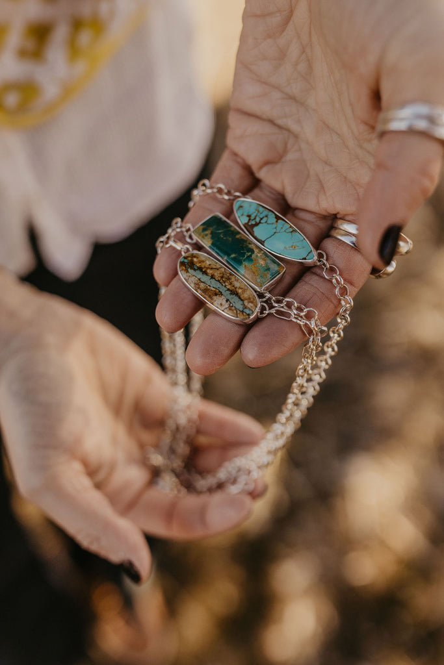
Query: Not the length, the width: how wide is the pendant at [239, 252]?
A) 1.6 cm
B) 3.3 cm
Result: A
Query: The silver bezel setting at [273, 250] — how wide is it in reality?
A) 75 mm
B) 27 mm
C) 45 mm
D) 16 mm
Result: D
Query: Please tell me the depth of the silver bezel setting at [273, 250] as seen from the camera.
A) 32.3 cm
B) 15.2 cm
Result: A
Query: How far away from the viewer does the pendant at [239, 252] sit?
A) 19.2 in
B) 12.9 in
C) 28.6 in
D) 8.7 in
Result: B
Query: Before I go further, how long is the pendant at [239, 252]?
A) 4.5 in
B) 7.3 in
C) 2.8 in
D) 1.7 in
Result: D
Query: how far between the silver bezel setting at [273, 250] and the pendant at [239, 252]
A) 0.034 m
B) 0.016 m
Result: B
